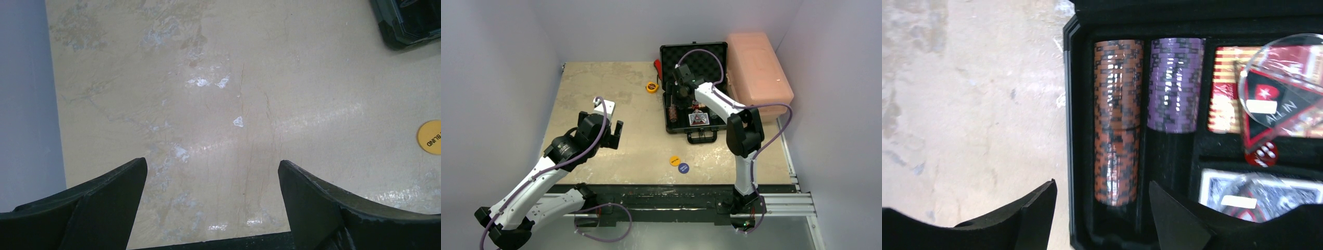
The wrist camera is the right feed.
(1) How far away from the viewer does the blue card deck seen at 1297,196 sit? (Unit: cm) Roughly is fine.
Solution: Approximately 18 centimeters
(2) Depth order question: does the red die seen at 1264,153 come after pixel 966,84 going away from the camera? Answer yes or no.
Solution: No
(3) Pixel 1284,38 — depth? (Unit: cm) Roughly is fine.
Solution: Approximately 14 centimeters
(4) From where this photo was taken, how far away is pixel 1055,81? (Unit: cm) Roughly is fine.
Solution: Approximately 23 centimeters
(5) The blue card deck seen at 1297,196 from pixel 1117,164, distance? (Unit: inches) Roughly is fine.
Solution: Approximately 6 inches
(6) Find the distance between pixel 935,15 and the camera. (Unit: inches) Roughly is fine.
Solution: Approximately 10 inches
